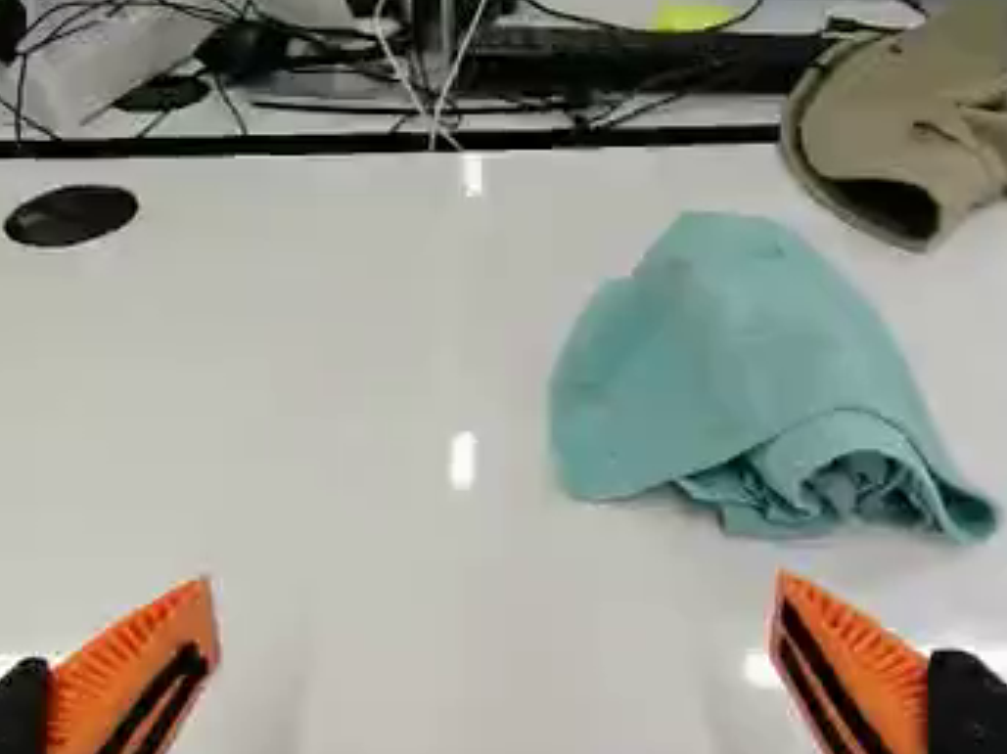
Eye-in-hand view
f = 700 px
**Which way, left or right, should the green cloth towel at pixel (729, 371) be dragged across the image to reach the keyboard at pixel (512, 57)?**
Left.

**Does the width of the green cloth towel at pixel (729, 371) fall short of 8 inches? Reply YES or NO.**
YES.

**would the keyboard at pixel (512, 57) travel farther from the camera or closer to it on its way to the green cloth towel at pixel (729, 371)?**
Closer.

